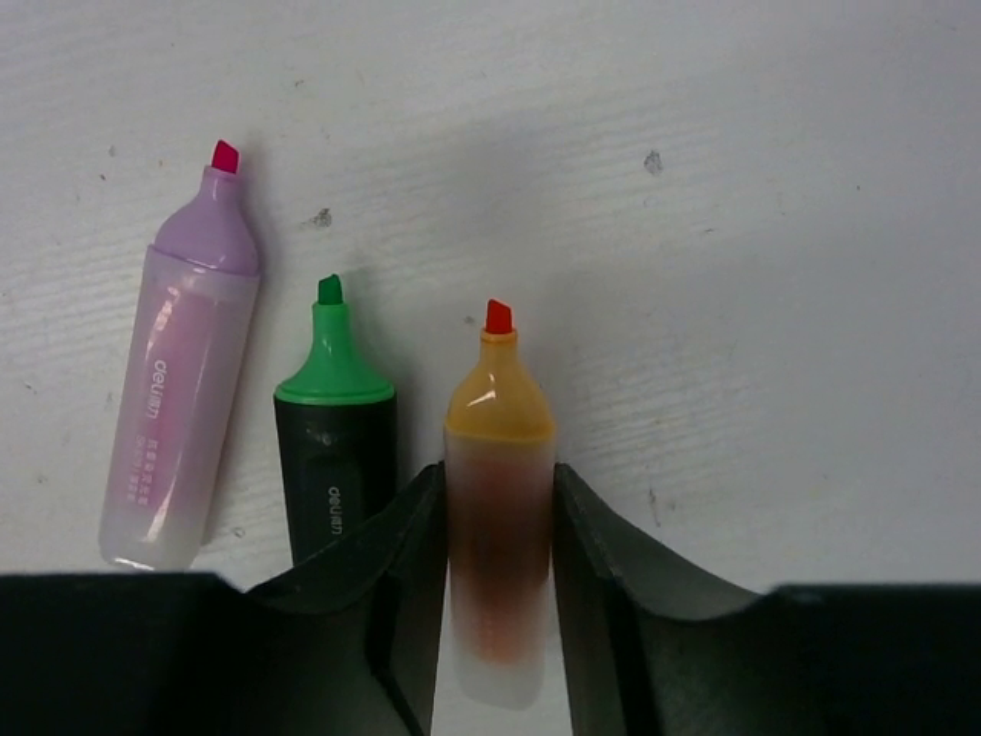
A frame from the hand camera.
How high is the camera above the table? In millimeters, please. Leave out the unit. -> 143
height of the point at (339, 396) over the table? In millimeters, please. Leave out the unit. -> 15
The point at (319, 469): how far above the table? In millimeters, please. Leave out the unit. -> 15
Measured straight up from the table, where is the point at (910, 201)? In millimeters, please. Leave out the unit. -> 0
